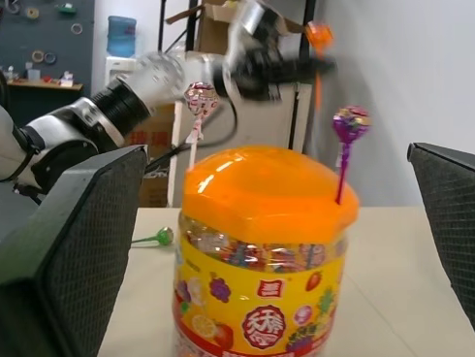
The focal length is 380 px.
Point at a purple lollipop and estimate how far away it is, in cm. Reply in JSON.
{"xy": [348, 117], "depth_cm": 28.0}
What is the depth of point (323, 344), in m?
0.32
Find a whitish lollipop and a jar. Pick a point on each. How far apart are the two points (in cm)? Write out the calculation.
Whitish lollipop: pixel (202, 97), depth ~ 31.0 cm
Jar: pixel (262, 243), depth ~ 26.8 cm
Gap in the image plane ~ 11.6 cm
Depth gap = 31.0 - 26.8 = 4.2 cm
Distance = sqrt(gap in the image plane**2 + depth gap**2) = sqrt(11.6**2 + 4.2**2) = 12.3 cm
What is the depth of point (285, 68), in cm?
43.0
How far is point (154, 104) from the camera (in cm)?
43.8
